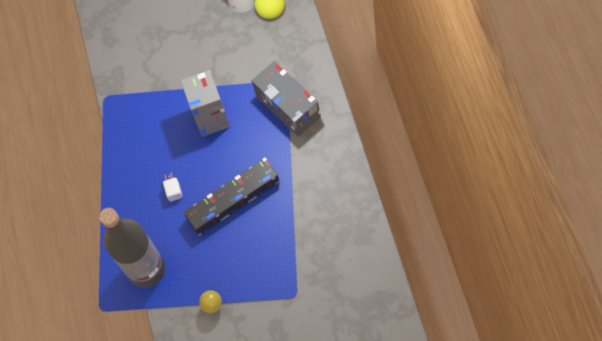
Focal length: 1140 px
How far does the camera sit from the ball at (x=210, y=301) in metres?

2.17

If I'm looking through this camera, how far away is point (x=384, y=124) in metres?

3.19

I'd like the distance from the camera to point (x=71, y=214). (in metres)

3.17

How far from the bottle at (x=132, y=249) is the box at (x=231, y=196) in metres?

0.27

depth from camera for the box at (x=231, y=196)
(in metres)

2.25

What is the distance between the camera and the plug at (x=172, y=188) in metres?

2.28

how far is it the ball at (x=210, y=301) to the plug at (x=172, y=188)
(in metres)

0.25

